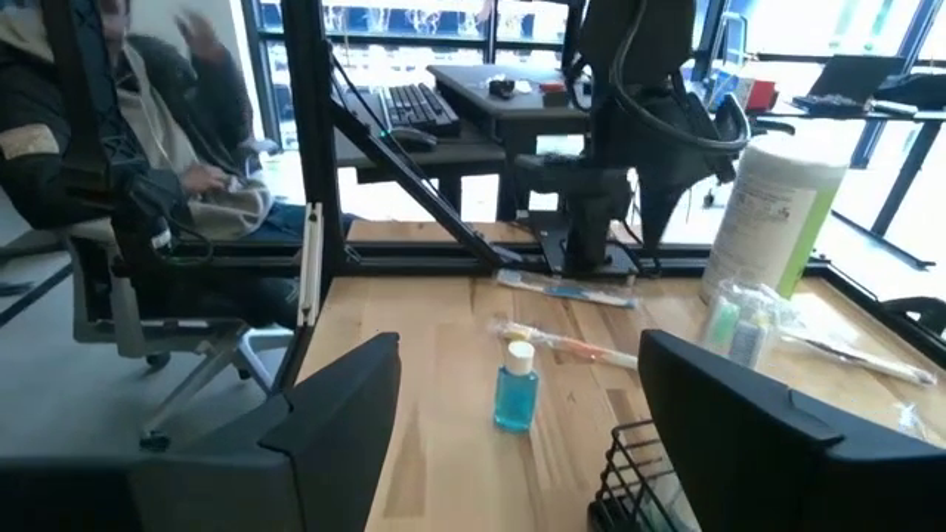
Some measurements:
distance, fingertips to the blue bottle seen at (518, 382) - 31 cm
